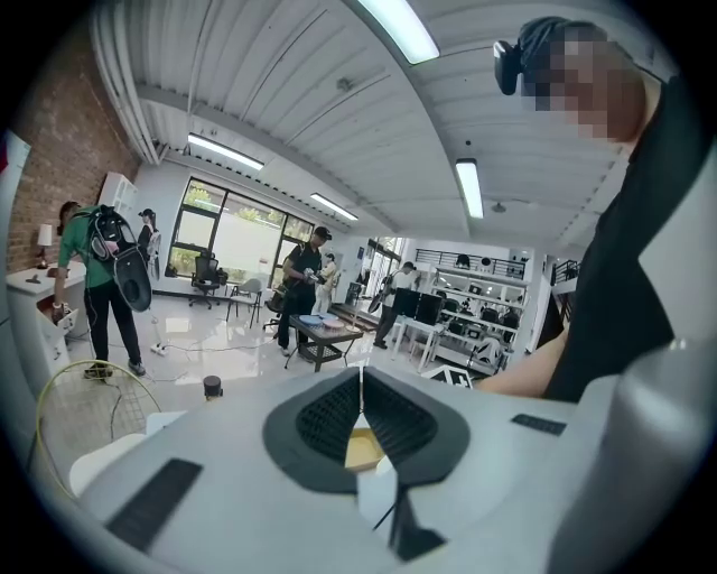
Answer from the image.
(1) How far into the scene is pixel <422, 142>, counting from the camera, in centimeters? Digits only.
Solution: 147.9
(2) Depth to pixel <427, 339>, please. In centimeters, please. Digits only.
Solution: 302.1
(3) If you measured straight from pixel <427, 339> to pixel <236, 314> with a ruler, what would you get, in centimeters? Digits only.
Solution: 364.3
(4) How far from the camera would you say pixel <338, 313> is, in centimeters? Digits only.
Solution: 478.2
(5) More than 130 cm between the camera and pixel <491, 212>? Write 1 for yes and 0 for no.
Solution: 1
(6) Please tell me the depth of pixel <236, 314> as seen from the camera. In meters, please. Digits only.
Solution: 2.758
